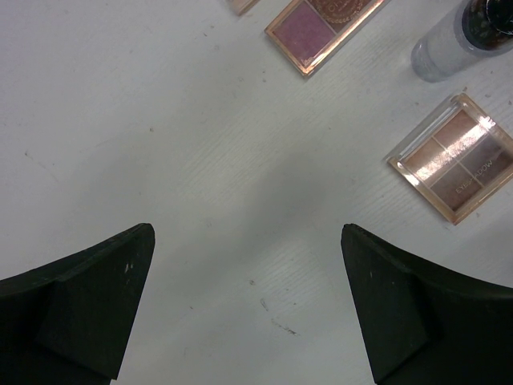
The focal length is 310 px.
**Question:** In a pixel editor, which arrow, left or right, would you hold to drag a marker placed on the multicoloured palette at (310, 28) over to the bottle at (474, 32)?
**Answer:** right

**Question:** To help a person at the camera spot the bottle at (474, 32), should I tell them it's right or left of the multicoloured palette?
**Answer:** right

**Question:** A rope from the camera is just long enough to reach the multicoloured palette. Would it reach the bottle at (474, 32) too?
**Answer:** yes

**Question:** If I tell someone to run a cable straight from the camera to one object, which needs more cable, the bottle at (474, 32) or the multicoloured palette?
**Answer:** the multicoloured palette

